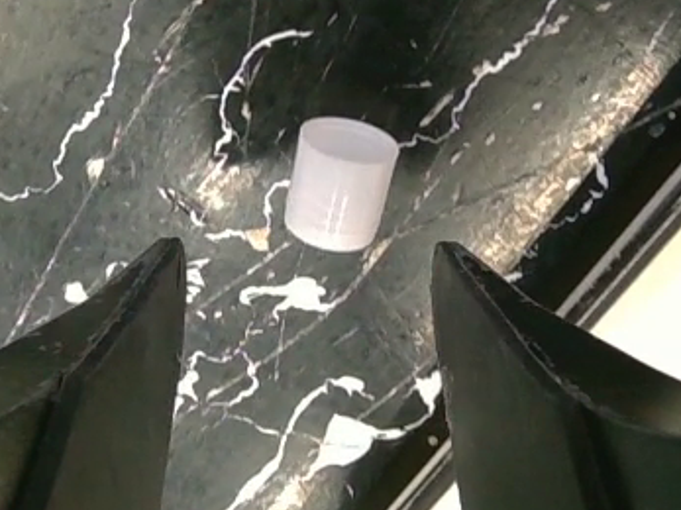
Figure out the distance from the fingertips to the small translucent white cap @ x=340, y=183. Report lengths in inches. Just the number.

0.6

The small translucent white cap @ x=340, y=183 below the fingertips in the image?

no

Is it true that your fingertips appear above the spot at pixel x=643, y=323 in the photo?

yes

